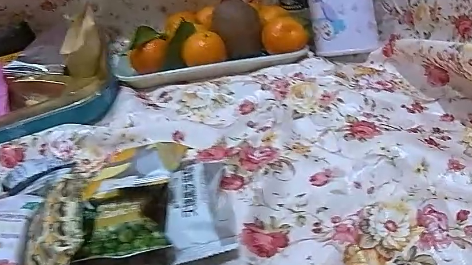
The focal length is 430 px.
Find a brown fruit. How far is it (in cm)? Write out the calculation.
Location: (236, 28)
Edges: (216, 32), (261, 26)
Apparent size = √((261 - 216)² + (32 - 26)²) = 45 px
Physical size ≈ 4.5 cm
Distance = focal length × physical size / apparent size = 430 × 4.5 / 45 = 43.0 cm
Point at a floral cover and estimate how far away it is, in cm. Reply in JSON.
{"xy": [413, 161], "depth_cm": 24.9}
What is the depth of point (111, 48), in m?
0.45
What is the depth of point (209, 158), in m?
0.29
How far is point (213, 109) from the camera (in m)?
0.35
